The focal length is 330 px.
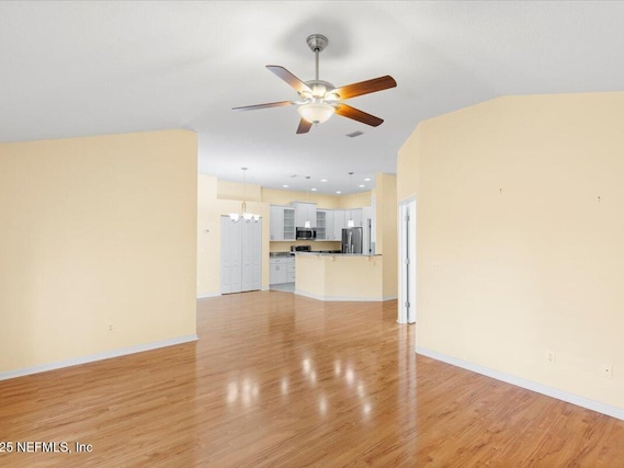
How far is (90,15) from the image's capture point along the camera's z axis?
196cm

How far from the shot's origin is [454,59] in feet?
8.86

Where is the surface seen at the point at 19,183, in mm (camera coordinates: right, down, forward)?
(-3160, -545, 3720)

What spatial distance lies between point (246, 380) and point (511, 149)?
3608 mm

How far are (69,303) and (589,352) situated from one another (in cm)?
534

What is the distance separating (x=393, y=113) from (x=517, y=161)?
149 cm

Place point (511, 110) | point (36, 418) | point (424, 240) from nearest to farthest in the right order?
point (36, 418), point (511, 110), point (424, 240)

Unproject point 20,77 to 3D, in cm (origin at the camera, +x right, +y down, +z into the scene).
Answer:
(-208, -112, 245)

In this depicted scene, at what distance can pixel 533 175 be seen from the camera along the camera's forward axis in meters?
3.20

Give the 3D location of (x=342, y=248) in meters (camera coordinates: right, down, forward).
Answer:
(1.00, 0.46, 10.69)

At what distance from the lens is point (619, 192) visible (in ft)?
8.84

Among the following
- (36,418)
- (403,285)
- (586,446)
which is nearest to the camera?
(586,446)

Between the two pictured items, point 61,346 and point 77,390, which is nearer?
point 77,390

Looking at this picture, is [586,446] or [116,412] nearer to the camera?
[586,446]

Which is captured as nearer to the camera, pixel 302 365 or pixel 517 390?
pixel 517 390

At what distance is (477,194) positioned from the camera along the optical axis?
366 centimetres

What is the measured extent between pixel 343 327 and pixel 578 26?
15.0 feet

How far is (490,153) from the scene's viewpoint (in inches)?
139

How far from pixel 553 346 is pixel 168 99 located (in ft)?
14.7

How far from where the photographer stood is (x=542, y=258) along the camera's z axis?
3.12 m

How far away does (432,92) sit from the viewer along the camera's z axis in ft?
11.1

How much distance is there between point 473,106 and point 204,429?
408cm

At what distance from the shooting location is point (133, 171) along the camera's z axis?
440 cm
